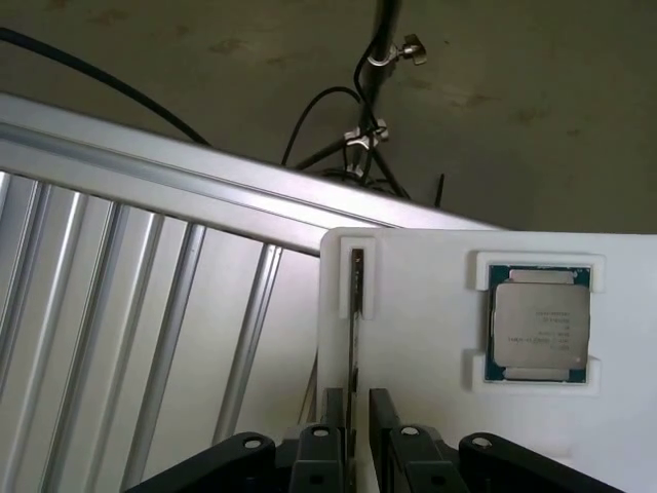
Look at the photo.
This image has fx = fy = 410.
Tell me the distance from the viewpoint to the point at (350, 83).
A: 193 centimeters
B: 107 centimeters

B

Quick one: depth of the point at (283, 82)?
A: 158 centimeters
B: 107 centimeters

B

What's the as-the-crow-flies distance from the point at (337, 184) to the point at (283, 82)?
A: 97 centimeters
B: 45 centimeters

A

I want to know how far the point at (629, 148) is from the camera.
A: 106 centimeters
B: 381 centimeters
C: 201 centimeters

A

